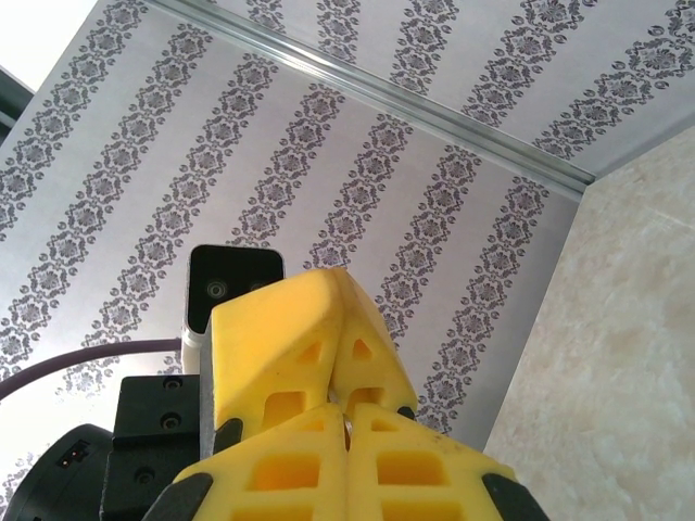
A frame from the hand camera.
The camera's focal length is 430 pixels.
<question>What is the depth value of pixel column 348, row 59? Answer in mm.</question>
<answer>745 mm.</answer>
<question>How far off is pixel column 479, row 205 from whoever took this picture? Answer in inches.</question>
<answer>29.7 in.</answer>
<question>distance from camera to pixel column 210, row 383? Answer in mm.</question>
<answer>109 mm.</answer>
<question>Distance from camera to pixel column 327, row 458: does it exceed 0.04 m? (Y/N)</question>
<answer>Y.</answer>
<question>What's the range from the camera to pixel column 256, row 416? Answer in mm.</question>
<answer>96 mm.</answer>
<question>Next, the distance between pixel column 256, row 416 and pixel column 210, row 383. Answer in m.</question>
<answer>0.020 m.</answer>
